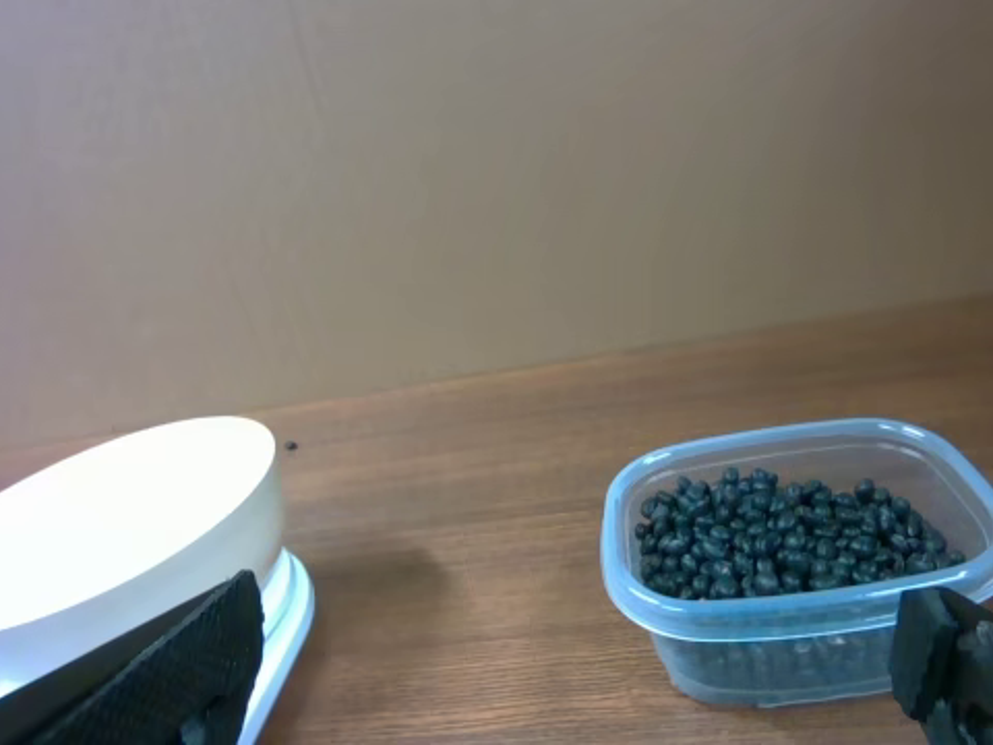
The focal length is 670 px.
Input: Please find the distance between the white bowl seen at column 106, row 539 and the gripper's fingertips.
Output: approximately 414 mm
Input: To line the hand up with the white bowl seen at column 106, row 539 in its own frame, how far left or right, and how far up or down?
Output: left by 285 mm, then down by 180 mm
